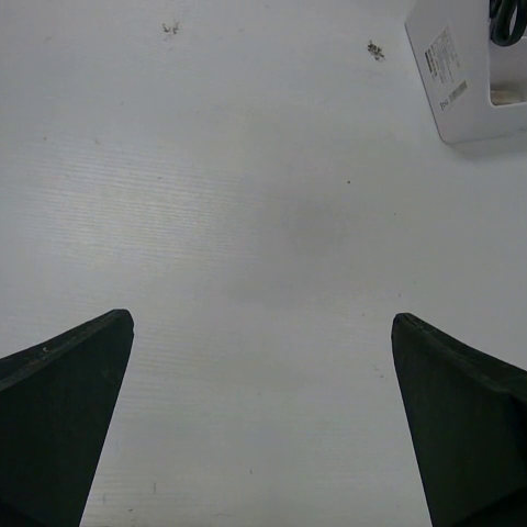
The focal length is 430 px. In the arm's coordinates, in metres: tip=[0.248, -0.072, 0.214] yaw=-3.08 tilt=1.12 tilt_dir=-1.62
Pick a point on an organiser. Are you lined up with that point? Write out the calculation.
Organiser: pixel (461, 65)
Where the gripper would land if it went straight down: (211, 346)
Error right in the image ≈ 0.200 m
Error up in the image ≈ 0.242 m
Image right, in the arm's axes = (cos(yaw), sin(yaw)) = (cos(-3.08), sin(-3.08)) = (-0.998, -0.062)
Image up, in the arm's axes = (-sin(yaw), cos(yaw)) = (0.062, -0.998)
Move = error right × image right + error up × image up = 0.200 × (-0.998, -0.062) + 0.242 × (0.062, -0.998) = (-0.185, -0.254) m
New position = tip + move = (0.248, -0.072) + (-0.185, -0.254) = (0.063, -0.326) m
Distance to move = √((-0.185)² + (-0.254)²) = 0.314 m
Lined up (within 0.02 m)? 0.314 ≥ 0.02, so no
